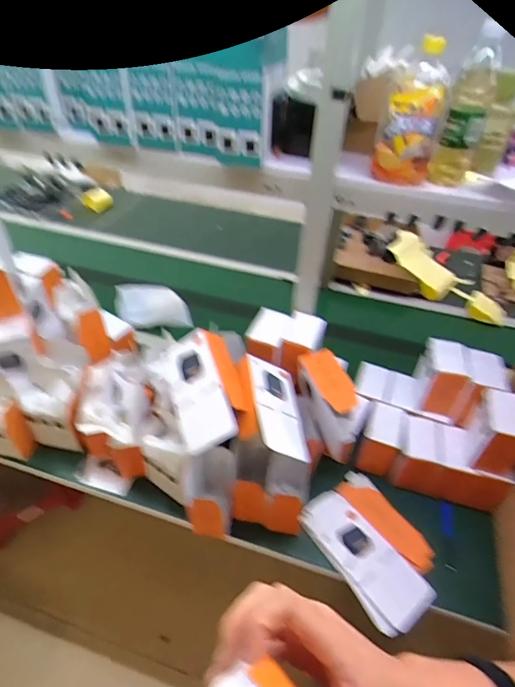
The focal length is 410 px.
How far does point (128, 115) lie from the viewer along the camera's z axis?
0.739 m

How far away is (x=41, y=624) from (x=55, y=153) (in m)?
1.407

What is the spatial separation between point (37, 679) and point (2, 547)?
1.355 feet

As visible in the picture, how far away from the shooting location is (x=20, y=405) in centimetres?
76.5

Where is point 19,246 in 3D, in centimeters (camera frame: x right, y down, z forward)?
(-64.3, -26.3, 111.5)

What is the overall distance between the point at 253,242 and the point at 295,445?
91.7cm

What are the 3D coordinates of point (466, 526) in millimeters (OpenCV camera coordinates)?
(366, 320, 722)

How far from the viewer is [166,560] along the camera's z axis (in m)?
1.361

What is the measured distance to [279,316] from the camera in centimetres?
86.1

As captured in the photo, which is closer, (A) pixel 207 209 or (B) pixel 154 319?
(B) pixel 154 319

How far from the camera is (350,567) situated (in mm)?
695

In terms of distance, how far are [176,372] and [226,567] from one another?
0.910 meters

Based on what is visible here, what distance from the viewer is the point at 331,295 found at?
1.323 metres

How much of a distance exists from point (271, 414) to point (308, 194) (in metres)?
0.380

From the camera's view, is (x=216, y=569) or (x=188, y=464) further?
(x=216, y=569)

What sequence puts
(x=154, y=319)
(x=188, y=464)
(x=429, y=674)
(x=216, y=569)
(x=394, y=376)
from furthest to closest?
(x=216, y=569)
(x=154, y=319)
(x=394, y=376)
(x=188, y=464)
(x=429, y=674)

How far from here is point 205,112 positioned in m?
0.704

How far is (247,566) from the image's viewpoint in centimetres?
129.1

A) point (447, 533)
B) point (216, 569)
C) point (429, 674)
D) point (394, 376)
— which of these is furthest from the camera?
point (216, 569)

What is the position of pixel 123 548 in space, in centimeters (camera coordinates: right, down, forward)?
(-45.0, 68.9, 138.7)

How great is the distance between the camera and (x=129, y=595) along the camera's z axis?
1353 millimetres

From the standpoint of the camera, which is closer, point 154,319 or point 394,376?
point 394,376

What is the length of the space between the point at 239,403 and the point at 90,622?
115.4 cm
